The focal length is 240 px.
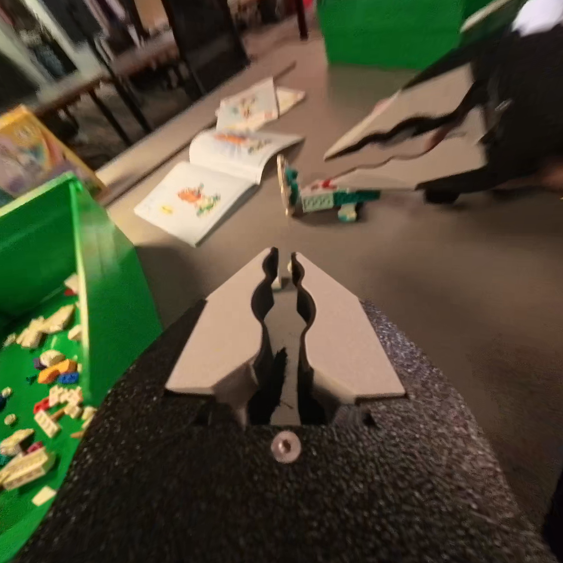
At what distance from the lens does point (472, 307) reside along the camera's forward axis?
7.02 inches

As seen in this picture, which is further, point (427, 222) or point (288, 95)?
point (288, 95)

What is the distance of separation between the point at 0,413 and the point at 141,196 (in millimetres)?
325

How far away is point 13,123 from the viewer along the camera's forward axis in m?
0.338

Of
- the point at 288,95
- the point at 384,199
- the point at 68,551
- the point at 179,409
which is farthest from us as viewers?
the point at 288,95

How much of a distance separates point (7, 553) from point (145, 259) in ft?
0.842

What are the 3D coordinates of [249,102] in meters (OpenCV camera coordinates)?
(-0.068, -0.372, 0.500)

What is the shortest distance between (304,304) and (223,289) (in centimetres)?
3.5

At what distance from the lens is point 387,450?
4.9 cm

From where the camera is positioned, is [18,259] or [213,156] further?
[213,156]

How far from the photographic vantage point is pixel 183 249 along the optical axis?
0.305 meters

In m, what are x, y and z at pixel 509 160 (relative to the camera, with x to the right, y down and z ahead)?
(0.148, -0.079, 0.155)

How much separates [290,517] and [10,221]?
1.251ft

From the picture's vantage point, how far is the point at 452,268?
0.652ft

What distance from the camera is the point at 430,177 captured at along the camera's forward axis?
0.170 meters

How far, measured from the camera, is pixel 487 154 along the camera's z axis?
6.26 inches

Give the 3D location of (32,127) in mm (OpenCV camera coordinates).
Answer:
(-363, -223, 352)

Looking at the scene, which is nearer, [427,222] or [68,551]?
[68,551]

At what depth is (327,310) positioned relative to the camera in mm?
91

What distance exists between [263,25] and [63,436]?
6.370 m

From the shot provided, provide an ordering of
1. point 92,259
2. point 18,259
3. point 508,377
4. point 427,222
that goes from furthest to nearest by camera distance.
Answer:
point 18,259 → point 427,222 → point 92,259 → point 508,377

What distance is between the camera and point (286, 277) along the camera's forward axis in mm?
240

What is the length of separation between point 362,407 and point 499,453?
0.139 meters
